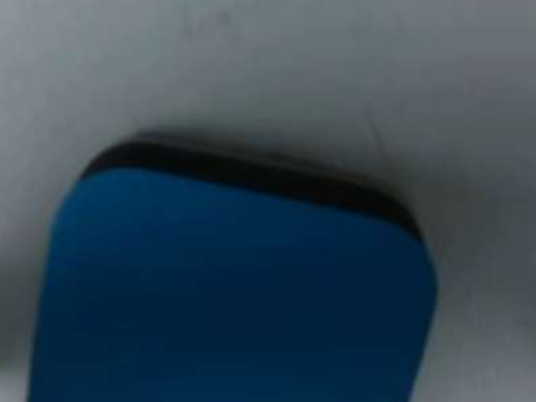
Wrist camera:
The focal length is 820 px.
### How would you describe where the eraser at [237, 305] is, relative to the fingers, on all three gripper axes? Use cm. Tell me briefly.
That's 0.5 centimeters to the left, 0.6 centimeters up and 0.4 centimeters back.

